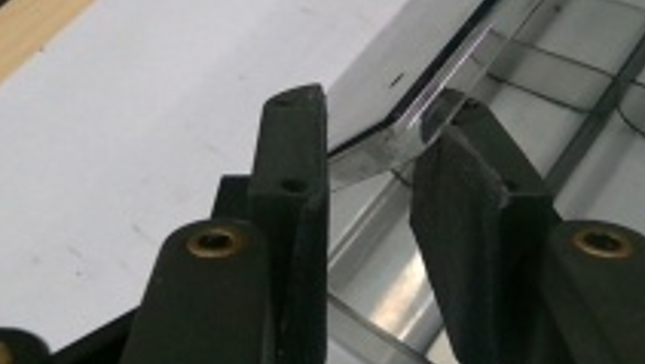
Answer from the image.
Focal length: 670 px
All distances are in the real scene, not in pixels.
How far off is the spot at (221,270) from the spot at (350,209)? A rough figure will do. about 18 cm
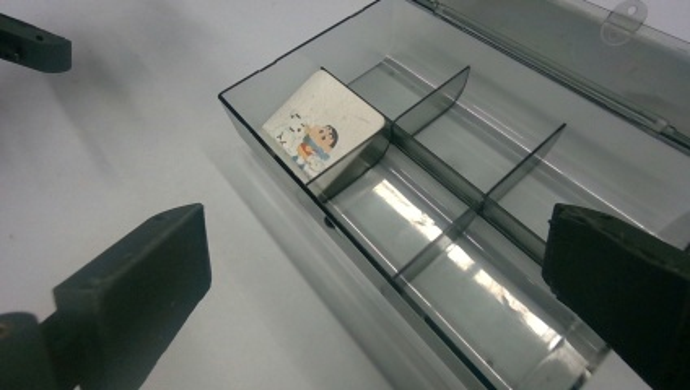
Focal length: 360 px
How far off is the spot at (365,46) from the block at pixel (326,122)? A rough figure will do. about 7 cm
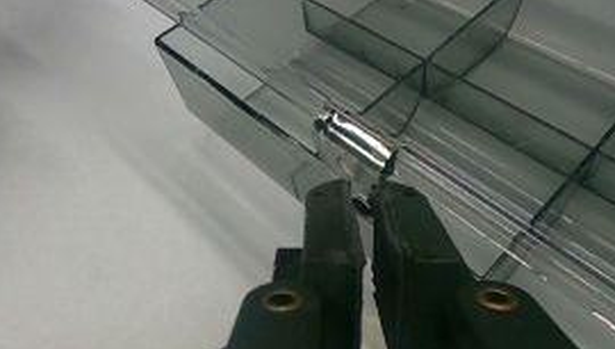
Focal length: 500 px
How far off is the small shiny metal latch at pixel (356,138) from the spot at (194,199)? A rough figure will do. about 8 cm
